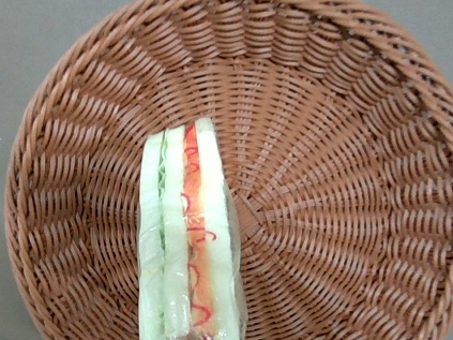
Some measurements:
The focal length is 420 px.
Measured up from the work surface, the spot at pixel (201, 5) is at 0.052 m.
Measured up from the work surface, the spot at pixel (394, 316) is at 0.038 m.
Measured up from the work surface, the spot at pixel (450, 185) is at 0.054 m.
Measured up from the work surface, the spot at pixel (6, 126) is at 0.000 m.
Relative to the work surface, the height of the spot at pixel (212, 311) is 0.120 m.
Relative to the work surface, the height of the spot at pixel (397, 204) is 0.019 m.
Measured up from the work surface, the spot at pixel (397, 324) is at 0.042 m.
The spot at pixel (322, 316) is 0.015 m above the work surface.
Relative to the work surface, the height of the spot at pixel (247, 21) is 0.041 m.
